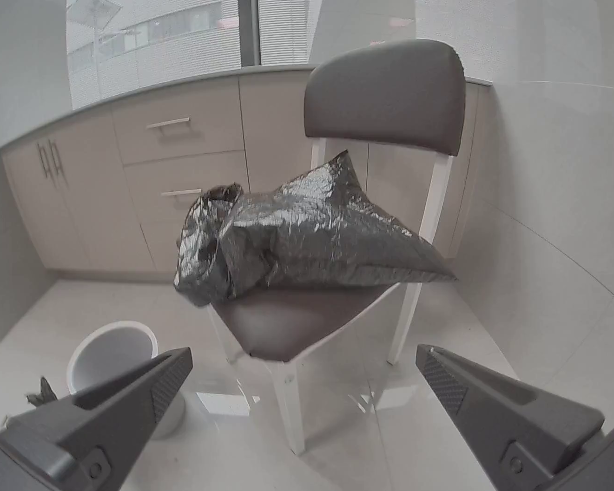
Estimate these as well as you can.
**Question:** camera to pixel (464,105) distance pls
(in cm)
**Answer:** Approximately 31.0 cm.

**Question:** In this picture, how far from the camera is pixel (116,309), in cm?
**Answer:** Approximately 84.5 cm.

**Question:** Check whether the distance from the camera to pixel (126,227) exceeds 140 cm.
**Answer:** No.

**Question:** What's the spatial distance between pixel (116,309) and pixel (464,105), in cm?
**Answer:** Approximately 129.5 cm.

